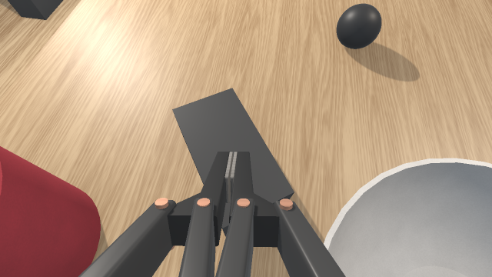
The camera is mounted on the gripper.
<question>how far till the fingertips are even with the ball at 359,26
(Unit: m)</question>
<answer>0.142 m</answer>
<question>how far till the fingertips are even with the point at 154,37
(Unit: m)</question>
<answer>0.170 m</answer>
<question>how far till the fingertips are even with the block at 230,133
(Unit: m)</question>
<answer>0.039 m</answer>
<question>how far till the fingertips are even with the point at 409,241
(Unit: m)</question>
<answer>0.011 m</answer>
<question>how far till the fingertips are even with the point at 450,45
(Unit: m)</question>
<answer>0.182 m</answer>
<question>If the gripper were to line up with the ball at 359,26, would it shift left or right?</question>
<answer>right</answer>
